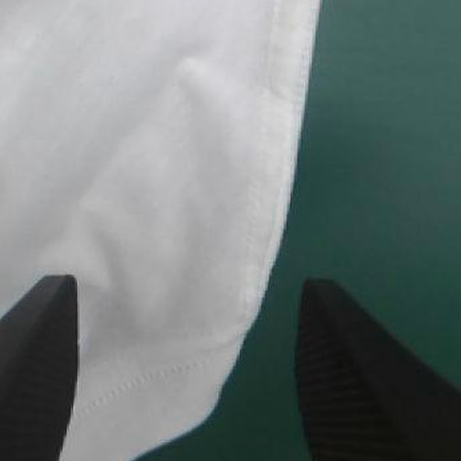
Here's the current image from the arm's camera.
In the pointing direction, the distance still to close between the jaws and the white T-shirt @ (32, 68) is 5.5 cm.
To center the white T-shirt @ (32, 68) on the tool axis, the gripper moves 3.8 cm to the left and 3.5 cm up.
